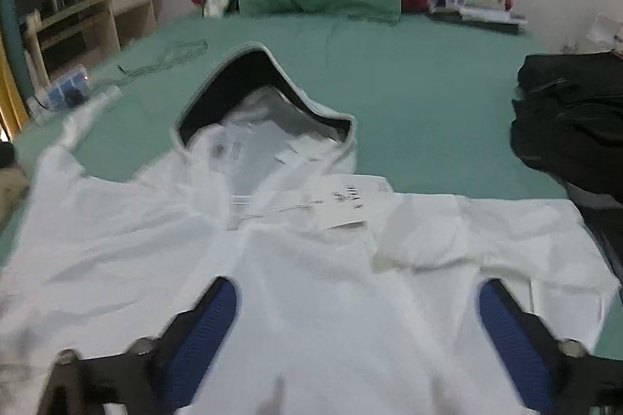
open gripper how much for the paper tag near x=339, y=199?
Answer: 0.078 m
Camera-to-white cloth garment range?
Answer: 0.176 m
